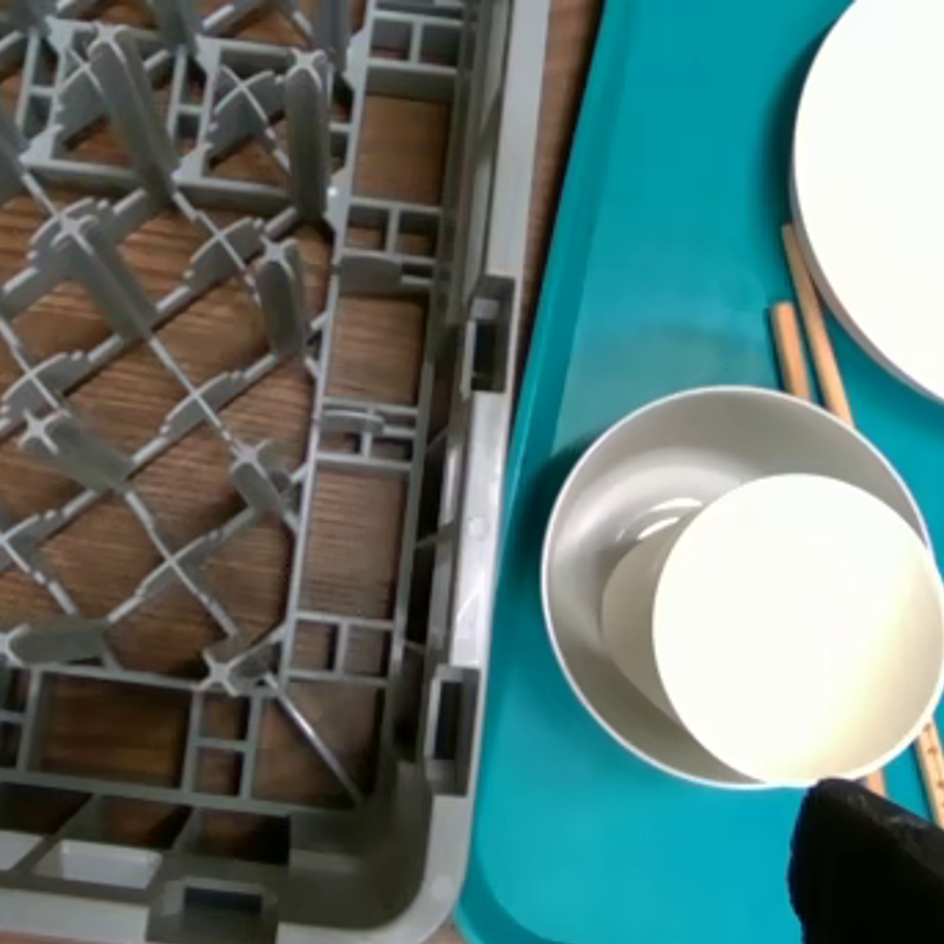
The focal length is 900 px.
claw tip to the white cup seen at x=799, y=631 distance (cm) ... 19.0
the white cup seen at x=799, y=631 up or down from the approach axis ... down
